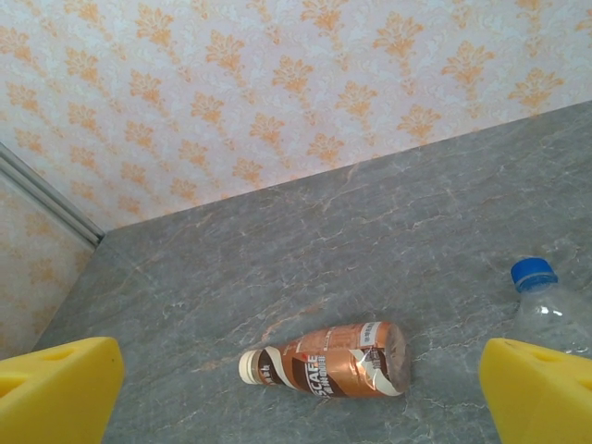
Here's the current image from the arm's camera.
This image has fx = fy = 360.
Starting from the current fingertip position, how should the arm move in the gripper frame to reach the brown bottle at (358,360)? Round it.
right 0.05m, down 0.15m, forward 0.14m

